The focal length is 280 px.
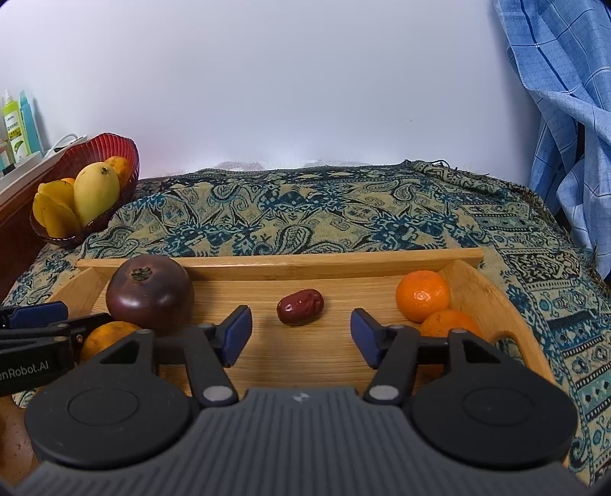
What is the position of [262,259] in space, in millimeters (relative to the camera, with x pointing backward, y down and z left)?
(-218, 12, 32)

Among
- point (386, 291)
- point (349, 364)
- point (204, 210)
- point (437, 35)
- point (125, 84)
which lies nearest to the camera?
point (349, 364)

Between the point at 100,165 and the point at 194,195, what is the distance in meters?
0.15

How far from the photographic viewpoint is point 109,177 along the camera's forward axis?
12.19 inches

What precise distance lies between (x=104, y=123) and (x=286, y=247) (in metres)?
0.56

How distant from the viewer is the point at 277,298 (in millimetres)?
206

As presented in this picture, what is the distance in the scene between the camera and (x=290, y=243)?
0.27m

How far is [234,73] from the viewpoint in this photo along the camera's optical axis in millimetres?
436

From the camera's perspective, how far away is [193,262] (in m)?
0.22

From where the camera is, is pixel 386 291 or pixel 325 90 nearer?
pixel 386 291

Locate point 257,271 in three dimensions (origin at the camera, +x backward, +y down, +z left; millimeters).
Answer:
(-218, 22, 36)

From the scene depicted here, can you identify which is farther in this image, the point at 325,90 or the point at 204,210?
the point at 325,90

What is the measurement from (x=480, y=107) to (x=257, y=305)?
0.54m

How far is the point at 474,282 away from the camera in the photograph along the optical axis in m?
0.18

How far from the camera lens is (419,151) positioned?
50.2 cm

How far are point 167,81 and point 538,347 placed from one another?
639 mm

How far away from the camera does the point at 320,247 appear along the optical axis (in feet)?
0.88

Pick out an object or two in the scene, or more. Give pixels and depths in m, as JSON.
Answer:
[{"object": "paisley cloth", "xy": [306, 214], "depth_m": 0.319}, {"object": "orange fruit", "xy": [120, 168], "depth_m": 0.351}]
